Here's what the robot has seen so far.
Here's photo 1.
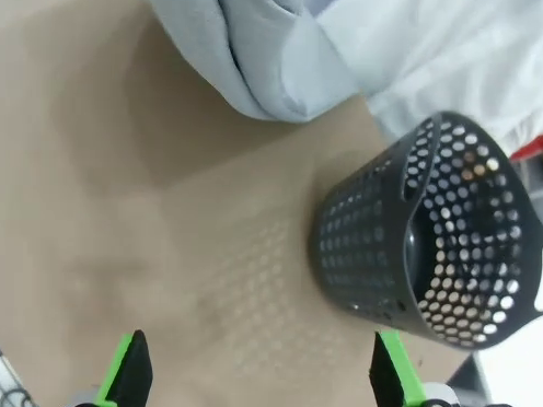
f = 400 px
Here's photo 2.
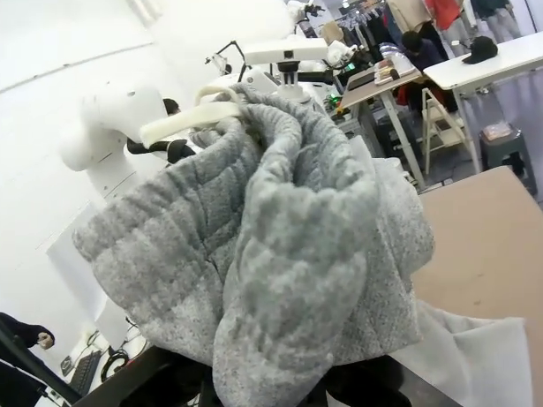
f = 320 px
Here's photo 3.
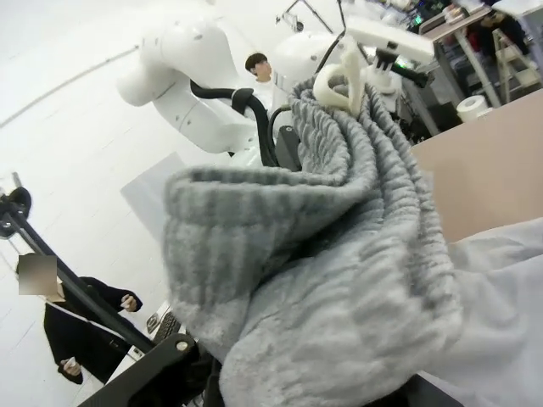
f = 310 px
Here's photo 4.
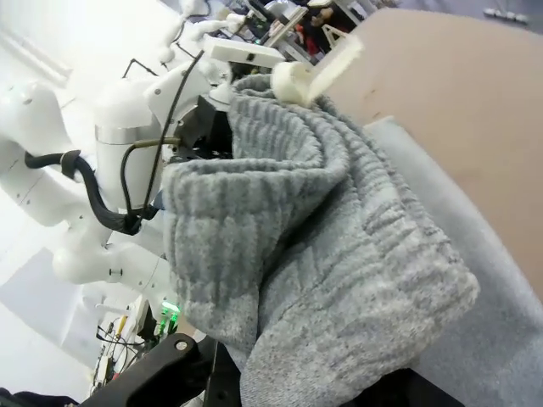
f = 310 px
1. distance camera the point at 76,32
3122 millimetres
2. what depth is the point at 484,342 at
122 millimetres
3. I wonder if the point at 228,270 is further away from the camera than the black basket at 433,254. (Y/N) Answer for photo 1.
N
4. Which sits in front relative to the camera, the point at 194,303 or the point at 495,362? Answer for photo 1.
the point at 194,303
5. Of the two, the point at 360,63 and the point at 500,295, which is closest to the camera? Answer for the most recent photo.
the point at 500,295
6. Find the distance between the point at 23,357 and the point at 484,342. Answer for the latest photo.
2810 millimetres
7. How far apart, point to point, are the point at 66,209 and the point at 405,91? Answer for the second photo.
3662 millimetres
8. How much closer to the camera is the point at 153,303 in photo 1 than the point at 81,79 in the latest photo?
3129 millimetres
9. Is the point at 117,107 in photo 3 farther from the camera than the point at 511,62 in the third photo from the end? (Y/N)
Y
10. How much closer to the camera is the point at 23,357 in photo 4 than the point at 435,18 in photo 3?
322 millimetres
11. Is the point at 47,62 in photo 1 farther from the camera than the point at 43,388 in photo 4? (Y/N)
N
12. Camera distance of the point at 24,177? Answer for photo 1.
390 millimetres
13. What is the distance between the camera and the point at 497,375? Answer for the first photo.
664 millimetres
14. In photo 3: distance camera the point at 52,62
2181 millimetres
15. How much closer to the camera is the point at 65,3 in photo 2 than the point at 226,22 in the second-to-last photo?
1145 millimetres
